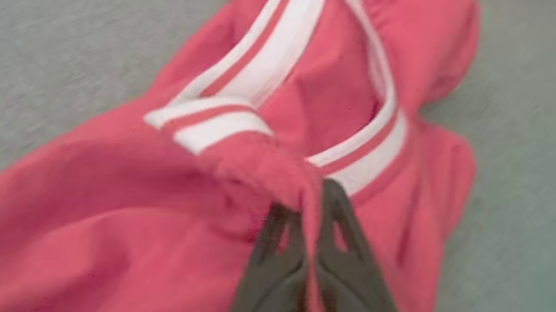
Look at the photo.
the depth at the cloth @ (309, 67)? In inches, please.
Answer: 6.4 in from the camera.
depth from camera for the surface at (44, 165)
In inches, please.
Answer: About 5.1 in.
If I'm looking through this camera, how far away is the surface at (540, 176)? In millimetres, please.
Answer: Roughly 226 mm.
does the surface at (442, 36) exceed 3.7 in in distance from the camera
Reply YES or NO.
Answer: YES
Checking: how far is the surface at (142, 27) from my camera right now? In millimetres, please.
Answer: I'd say 214 mm.
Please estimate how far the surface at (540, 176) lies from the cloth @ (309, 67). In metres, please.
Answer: They're about 0.143 m apart.
